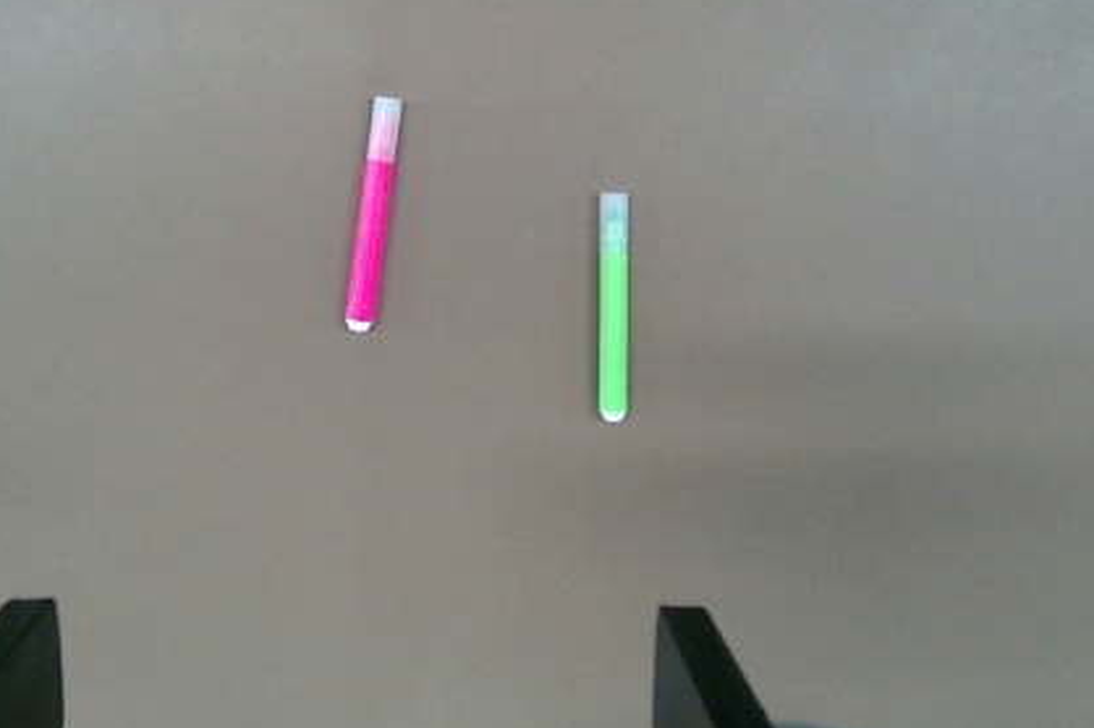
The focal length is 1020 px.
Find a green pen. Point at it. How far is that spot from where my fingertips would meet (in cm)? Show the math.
Where the fingertips would meet: pixel (368, 632), depth ≈ 16.4 cm
Green pen: pixel (613, 205), depth ≈ 57.6 cm
Ahead = object depth - fingertip depth = 57.6 - 16.4 = 41.2 cm
Right of the fingertips ≈ 11.2 cm
Down from the fingertips ≈ -9.3 cm
Total distance = √(ahead² + right² + down²) = √(41.2² + 11.2² + (-9.3)²) = 43.7 cm
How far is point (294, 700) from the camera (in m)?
0.619
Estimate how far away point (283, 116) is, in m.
0.572
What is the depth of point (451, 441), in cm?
59.7
